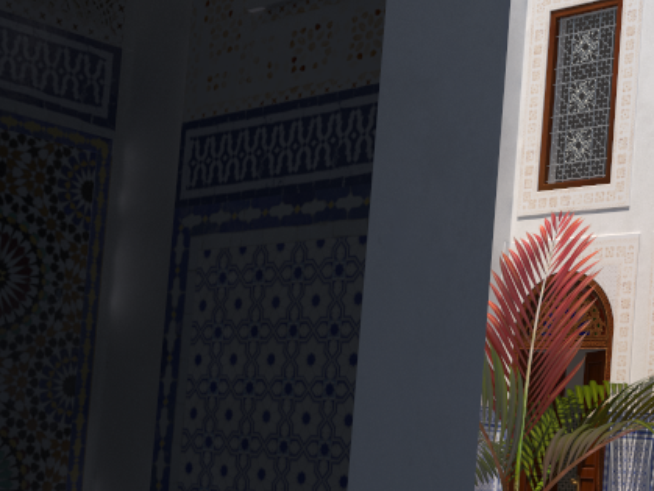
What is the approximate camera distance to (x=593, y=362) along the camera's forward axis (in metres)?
6.90

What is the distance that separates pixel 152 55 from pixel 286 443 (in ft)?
1.78

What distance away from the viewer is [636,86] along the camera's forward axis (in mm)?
6873

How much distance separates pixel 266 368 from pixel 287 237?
134 mm

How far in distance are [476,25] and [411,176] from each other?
0.16 metres

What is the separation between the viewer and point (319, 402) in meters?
1.32

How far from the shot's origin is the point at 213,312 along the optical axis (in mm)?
1463

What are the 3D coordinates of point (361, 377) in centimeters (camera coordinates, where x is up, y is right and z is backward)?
(-10, 3, -107)

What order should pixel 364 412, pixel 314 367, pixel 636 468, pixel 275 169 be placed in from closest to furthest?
pixel 364 412 → pixel 314 367 → pixel 275 169 → pixel 636 468

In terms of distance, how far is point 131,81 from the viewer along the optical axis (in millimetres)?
1674

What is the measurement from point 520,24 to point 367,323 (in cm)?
660

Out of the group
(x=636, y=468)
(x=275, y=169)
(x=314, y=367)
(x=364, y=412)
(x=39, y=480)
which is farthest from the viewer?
(x=636, y=468)

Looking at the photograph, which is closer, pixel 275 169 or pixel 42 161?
pixel 275 169

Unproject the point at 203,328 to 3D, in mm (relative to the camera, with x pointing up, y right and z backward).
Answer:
(-89, -131, -1471)

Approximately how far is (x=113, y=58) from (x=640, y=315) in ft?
17.3

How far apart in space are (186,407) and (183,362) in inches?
2.0

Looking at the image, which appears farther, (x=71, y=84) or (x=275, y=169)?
(x=71, y=84)

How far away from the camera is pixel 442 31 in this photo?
45.5 inches

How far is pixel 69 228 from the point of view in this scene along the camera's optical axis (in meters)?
1.61

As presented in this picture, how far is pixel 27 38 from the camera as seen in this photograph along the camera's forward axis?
1.59 m

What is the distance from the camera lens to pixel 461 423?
114 centimetres

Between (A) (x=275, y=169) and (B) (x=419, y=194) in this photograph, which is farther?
(A) (x=275, y=169)

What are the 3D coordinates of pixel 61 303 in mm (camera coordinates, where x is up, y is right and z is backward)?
(-68, -302, -1593)
